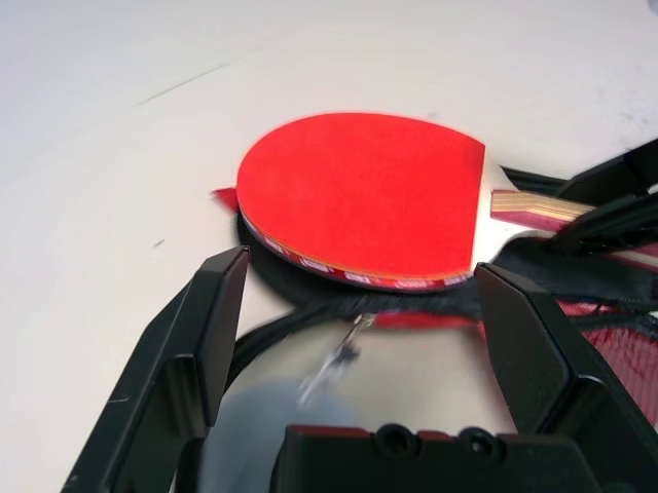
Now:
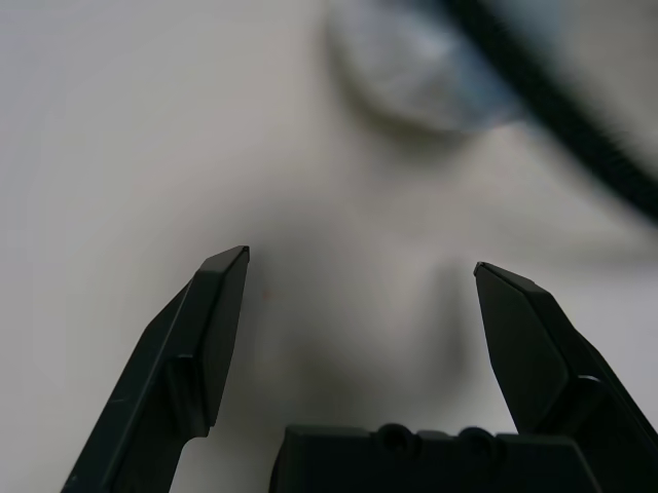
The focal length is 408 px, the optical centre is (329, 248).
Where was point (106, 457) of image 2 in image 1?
on the gripper
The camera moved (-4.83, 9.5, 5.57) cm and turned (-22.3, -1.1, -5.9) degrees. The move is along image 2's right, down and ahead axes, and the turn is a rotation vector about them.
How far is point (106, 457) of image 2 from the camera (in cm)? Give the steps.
Same point in image 1: it moves with the camera, so can't triangulate
Estimated depth ≈ 6.0 cm
